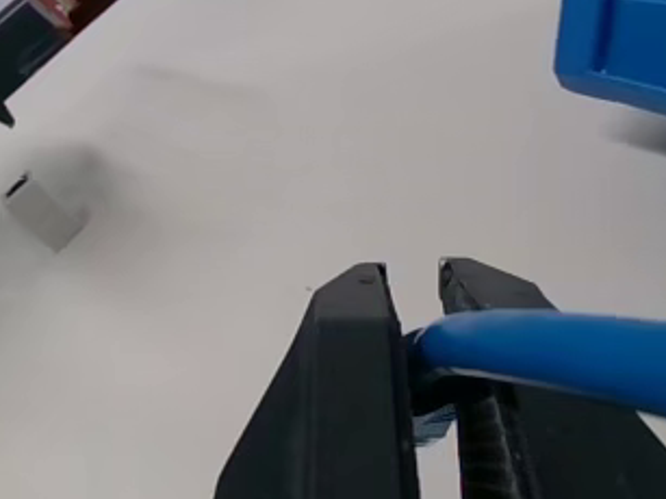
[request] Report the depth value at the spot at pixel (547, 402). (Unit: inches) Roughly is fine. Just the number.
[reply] 3
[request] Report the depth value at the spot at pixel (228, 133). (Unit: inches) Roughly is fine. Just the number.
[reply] 15
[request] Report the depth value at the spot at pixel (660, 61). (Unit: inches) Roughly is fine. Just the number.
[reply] 7
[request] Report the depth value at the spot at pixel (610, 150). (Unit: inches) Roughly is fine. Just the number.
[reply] 9
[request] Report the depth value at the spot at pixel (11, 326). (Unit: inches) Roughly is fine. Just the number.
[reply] 15
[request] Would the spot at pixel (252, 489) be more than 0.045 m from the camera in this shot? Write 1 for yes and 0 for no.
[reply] 1
